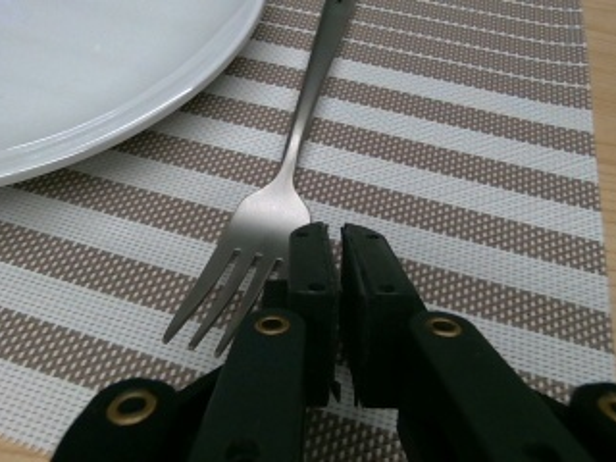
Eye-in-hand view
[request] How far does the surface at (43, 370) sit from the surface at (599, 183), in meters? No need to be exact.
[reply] 0.17 meters
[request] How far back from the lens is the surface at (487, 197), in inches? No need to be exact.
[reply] 5 inches
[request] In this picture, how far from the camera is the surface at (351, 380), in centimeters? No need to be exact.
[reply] 9 centimeters
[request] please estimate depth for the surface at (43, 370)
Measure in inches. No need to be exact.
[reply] 4 inches
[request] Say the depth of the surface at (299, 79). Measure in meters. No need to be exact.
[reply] 0.16 meters
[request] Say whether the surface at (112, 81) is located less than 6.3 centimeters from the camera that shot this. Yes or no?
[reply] No
